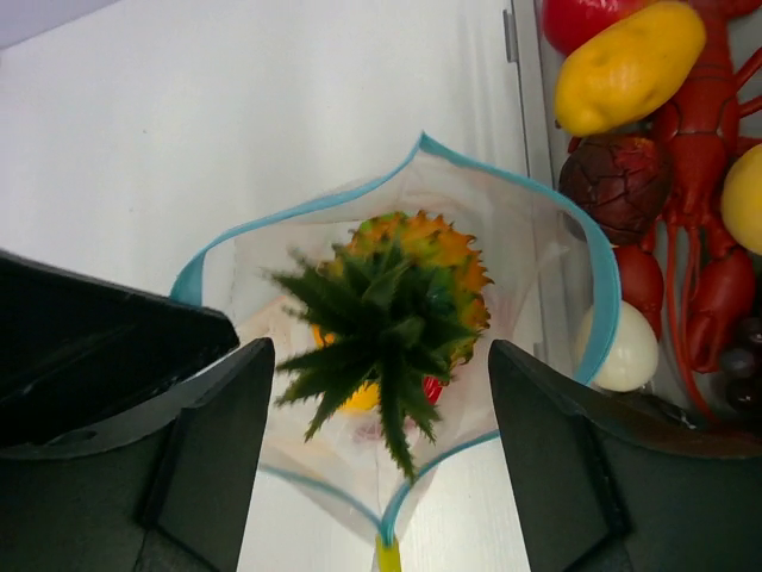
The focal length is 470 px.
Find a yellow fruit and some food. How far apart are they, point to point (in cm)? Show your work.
Yellow fruit: at (623, 74), depth ≈ 27.0 cm
Food: at (614, 175), depth ≈ 26.8 cm
Gap in the image plane ≈ 6.0 cm
Depth gap = 27.0 - 26.8 = 0.2 cm
Total distance = sqrt(gap in the image plane^2 + depth gap^2) = sqrt(6.0^2 + 0.2^2) = 6.0 cm
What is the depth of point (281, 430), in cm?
41.9
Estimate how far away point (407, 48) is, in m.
0.426
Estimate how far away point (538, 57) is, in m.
0.297
